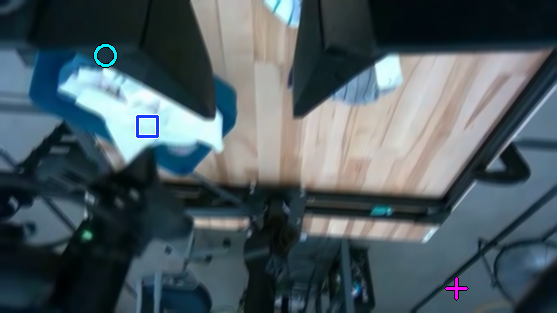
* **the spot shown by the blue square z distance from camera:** 16.3 inches.
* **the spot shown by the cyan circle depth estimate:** 2.4 inches.
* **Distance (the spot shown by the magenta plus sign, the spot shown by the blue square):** 143.4 inches.
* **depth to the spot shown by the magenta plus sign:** 117.3 inches.
